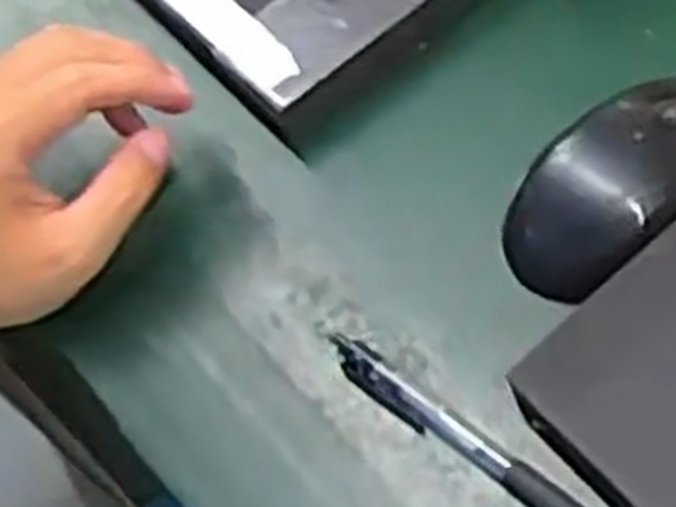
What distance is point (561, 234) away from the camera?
1.589ft

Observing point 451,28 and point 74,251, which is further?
point 451,28

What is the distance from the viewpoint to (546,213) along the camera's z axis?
1.611 feet

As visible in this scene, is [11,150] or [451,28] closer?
[11,150]

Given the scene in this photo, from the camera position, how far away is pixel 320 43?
533mm

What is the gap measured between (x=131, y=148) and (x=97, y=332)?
0.08m

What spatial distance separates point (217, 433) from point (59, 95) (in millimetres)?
138

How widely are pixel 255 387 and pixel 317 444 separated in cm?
3.6

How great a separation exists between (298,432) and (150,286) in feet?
0.33

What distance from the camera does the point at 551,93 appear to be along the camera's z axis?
54.9 cm

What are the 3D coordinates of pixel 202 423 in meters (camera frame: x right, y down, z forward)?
(-0.052, 0.066, 0.493)

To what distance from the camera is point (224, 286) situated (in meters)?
0.53

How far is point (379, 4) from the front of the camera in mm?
539

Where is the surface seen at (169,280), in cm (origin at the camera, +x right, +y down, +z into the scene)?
(-6.9, 1.2, 53.5)

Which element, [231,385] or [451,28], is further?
[451,28]

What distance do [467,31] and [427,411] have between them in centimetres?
18.0

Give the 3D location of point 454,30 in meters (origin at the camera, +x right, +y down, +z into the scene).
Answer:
(0.052, -0.098, 0.553)

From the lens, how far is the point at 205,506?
47.6 centimetres

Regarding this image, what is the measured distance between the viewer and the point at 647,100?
49.2 cm

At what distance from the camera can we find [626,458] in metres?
0.43
